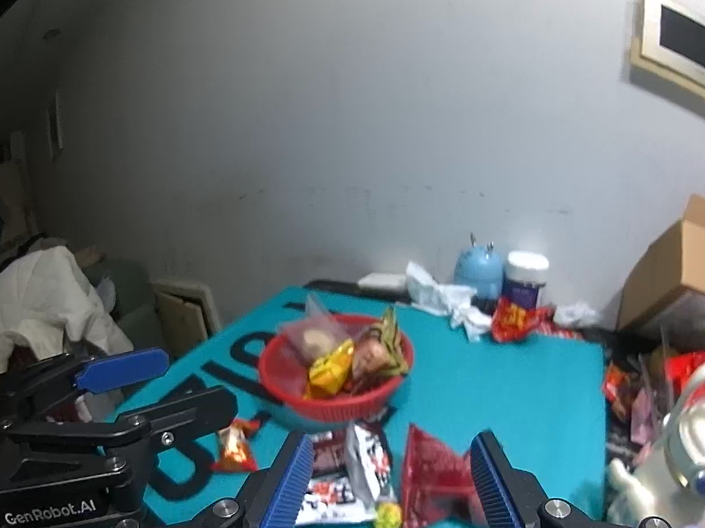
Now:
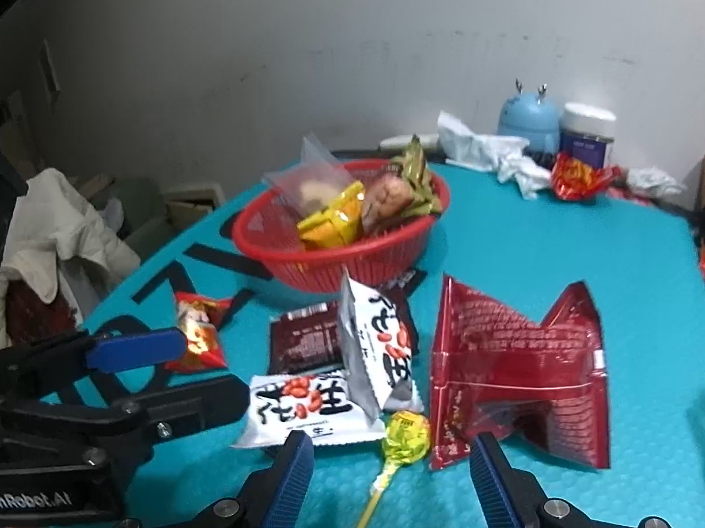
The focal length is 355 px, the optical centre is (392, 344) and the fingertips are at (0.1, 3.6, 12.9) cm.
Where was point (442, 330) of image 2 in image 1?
[408, 456]
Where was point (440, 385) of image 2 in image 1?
[407, 488]
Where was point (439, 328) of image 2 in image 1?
[406, 454]
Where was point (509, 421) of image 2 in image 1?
[449, 508]
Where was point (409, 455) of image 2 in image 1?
[390, 527]
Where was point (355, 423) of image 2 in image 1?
[358, 509]
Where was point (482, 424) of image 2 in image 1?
[433, 509]
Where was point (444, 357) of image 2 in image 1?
[410, 472]
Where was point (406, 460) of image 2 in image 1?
out of view
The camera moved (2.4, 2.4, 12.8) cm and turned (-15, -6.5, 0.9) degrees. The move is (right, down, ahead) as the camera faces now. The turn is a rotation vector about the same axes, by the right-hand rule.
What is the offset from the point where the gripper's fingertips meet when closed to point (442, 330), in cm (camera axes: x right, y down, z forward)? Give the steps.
Same point in image 1: (408, 456)
Lens distortion: too large to triangulate
Depth: about 18.0 cm
Right of the camera = (x - centre x) * depth / focal length = (442 - 392) * 18.0 / 355 = 2.5 cm
Down from the camera = (y - centre y) * depth / focal length = (330 - 344) * 18.0 / 355 = -0.7 cm
From the fingertips = (right, down, depth) - fingertips = (2.5, -0.7, 18.0) - (0.1, 3.6, 12.9) = (2.4, -4.3, 5.1) cm
Between the fingers? no
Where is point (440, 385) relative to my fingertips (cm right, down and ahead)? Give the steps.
Same point in image 1: (407, 488)
Lens distortion: small
With the camera's turn undone = (407, 488) rotated by (15, 6.5, -0.9) degrees = (447, 388)
Shift in x = 447 - 440 = 7 px, too small to triangulate
Depth: about 17.5 cm
Right of the camera = (x - centre x) * depth / focal length = (440 - 392) * 17.5 / 355 = 2.4 cm
Down from the camera = (y - centre y) * depth / focal length = (385 - 344) * 17.5 / 355 = 2.0 cm
From the fingertips = (right, down, depth) - fingertips = (2.4, 2.0, 17.5) - (0.1, 3.6, 12.9) = (2.3, -1.6, 4.6) cm
Between the fingers? no
